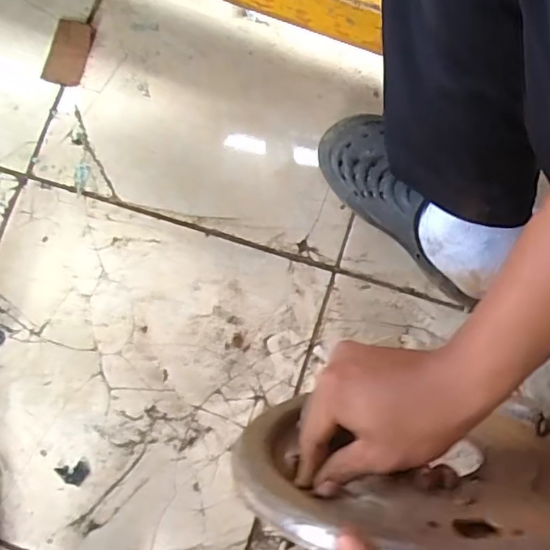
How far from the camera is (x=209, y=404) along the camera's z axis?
602mm

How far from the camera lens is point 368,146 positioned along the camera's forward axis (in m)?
0.590

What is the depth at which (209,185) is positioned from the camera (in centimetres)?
64.8

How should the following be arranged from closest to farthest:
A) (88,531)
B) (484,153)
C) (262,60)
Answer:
(484,153)
(88,531)
(262,60)

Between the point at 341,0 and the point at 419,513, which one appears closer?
the point at 419,513

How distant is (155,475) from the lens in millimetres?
592

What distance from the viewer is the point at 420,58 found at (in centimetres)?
39.5

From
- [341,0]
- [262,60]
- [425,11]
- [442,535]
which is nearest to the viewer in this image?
[442,535]

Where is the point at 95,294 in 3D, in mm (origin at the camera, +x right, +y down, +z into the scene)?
(-207, 22, 624)

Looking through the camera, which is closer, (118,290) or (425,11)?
(425,11)

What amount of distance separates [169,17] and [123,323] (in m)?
0.383

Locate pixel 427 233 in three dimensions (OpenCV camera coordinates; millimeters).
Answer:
(150, -41, 531)

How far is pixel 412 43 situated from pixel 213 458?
45.2 centimetres

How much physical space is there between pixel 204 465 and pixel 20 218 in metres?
0.358

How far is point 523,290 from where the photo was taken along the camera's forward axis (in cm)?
30.2

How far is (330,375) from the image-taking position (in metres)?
0.353

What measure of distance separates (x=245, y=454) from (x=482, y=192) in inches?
11.56

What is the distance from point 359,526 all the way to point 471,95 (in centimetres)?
30.0

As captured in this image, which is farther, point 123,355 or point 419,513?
point 123,355

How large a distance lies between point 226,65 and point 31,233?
0.309m

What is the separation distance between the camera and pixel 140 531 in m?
0.583

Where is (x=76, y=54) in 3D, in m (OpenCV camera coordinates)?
(-0.242, -0.269, 0.658)

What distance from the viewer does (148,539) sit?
581 mm
